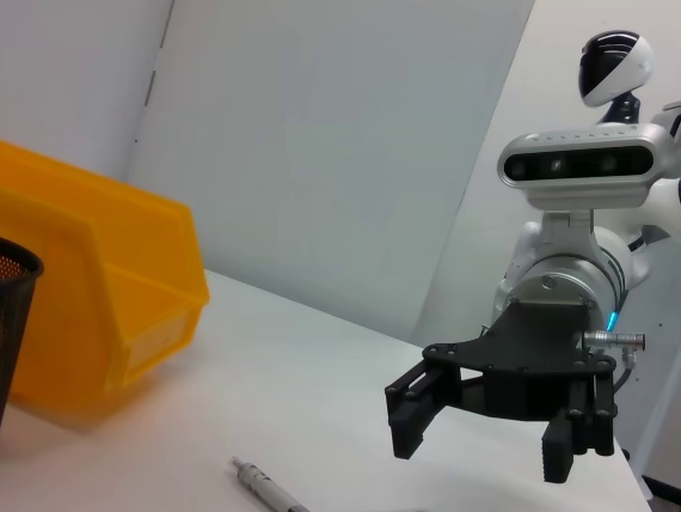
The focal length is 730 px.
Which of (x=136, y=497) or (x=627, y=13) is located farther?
(x=627, y=13)

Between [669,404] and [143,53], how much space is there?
1.745 metres

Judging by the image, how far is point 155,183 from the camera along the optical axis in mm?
904

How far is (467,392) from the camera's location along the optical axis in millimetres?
368

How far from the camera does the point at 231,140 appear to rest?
881mm

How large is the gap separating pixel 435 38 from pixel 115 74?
1.172 feet

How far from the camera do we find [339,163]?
85.9 cm

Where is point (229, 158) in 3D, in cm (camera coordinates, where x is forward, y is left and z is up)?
(88.4, 13.5, 11.9)

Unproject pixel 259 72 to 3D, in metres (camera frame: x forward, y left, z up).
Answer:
(0.865, 0.096, 0.218)

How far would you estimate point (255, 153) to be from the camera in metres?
0.877

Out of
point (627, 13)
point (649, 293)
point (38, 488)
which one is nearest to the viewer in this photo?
point (38, 488)

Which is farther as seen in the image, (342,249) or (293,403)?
(342,249)

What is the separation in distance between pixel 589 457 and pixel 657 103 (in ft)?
7.078

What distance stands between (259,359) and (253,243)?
288 millimetres

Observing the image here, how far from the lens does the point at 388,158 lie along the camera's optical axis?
2.780ft

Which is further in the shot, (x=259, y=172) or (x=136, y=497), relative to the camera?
(x=259, y=172)

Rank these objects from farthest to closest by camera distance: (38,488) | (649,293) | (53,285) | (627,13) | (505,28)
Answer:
(627,13), (649,293), (505,28), (53,285), (38,488)

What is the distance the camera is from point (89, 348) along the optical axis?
40.5 centimetres

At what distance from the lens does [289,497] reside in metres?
0.399

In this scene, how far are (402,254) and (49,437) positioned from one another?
52.4cm

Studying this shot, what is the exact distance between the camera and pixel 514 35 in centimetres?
80.8

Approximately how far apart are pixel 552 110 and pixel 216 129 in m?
1.902

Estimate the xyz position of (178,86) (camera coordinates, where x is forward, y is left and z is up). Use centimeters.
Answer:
(88.7, 19.7, 20.6)
